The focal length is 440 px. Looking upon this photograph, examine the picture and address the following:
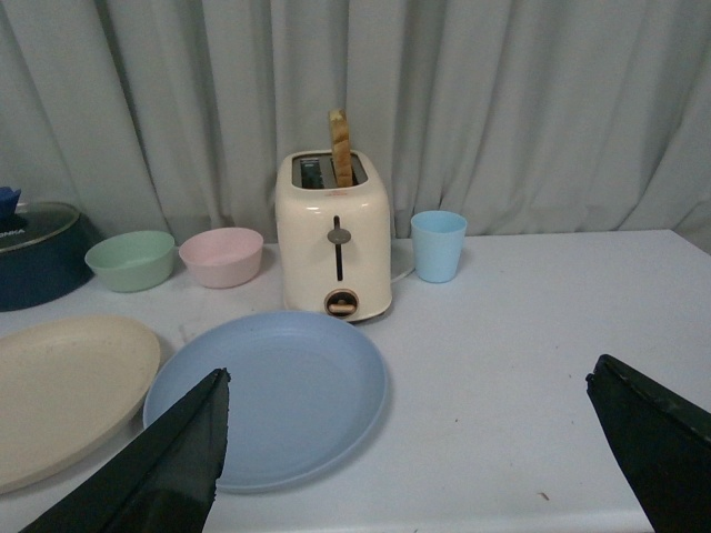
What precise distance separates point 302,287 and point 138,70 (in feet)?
1.210

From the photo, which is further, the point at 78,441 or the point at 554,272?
the point at 554,272

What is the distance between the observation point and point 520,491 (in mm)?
356

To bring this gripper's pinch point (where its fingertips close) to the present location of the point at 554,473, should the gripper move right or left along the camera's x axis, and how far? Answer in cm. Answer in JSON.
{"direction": "right", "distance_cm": 15.9}

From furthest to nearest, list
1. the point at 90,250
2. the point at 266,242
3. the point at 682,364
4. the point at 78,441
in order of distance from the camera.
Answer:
the point at 266,242 > the point at 90,250 > the point at 682,364 > the point at 78,441

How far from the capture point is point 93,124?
1.971 feet

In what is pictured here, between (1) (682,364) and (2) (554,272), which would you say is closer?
(1) (682,364)

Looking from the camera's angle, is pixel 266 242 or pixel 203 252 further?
pixel 266 242

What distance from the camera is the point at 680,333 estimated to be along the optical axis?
20.79 inches

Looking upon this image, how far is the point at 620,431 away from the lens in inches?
3.52

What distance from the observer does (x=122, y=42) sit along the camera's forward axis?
1.842ft

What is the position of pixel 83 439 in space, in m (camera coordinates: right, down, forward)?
(-0.248, 0.152, 0.399)

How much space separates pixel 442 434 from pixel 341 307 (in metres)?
0.179

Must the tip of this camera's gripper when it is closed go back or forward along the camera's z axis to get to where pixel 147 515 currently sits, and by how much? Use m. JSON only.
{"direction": "back", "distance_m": 0.033}

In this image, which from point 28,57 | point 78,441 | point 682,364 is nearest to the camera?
point 78,441

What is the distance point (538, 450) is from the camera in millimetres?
389

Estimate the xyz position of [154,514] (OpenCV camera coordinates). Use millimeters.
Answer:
(-32, 39, 70)

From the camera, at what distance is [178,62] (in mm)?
559

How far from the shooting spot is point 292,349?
0.511 m

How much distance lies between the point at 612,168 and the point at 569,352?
0.355 metres

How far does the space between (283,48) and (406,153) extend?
22.2cm

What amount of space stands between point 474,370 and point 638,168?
468mm

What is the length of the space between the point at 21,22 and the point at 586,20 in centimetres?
69.7

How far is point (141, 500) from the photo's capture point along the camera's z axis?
0.066 metres

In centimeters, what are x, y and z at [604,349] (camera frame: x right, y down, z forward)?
(28.7, 8.9, 50.6)

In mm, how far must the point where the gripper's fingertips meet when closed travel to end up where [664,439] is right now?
53

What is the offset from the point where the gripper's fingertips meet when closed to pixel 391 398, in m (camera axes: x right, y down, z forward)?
(0.028, 0.104, 0.344)
